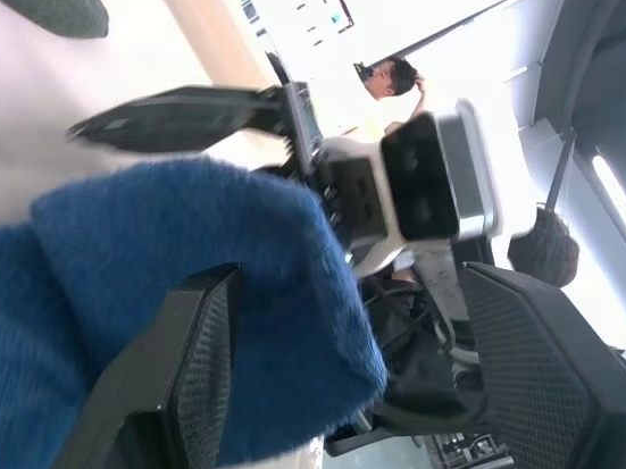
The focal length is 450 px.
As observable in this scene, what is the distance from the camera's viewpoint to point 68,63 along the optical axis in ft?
0.64

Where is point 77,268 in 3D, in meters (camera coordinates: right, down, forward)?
(-0.060, 0.009, 0.113)

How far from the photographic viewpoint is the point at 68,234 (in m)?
0.11

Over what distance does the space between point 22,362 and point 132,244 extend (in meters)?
0.04

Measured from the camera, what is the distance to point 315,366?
106 mm

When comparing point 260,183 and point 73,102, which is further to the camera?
point 73,102

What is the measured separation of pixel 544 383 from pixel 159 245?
3.39 inches

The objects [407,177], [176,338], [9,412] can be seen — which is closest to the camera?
[176,338]

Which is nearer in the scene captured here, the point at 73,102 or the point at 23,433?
the point at 23,433

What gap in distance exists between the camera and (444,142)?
0.458 ft

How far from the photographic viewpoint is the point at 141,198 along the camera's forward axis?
0.11 metres

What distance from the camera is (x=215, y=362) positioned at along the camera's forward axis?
79 mm

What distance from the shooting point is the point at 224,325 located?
0.09 m

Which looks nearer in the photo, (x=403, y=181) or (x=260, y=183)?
(x=260, y=183)

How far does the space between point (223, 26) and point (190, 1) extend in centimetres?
3.4

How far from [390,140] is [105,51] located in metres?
0.16

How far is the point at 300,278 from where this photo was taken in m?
0.10

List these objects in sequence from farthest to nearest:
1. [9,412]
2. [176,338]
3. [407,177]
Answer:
[407,177] > [9,412] > [176,338]

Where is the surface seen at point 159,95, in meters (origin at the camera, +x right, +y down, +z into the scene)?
(-0.050, -0.045, 0.147)

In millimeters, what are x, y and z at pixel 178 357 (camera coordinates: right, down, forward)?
(-20, 18, 65)

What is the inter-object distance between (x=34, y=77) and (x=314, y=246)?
0.14 meters

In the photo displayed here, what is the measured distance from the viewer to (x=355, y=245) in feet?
0.57

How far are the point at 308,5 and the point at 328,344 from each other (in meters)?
0.31
